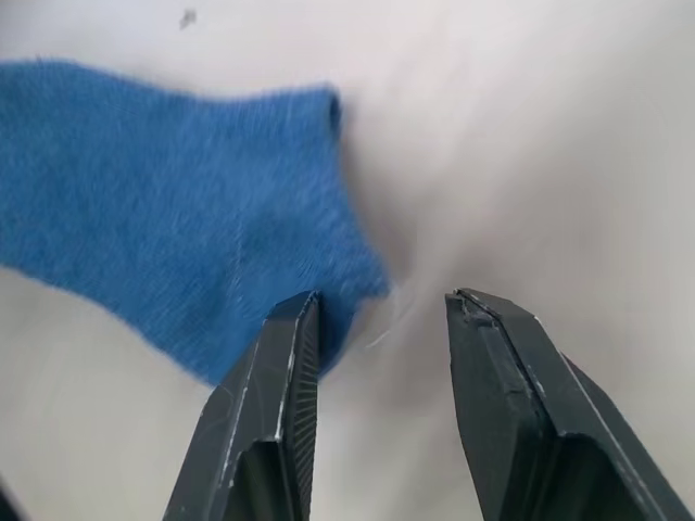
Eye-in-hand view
Point to a blue sock. It may not be in the frame, in which case answer "n/a".
Answer: [164, 217]
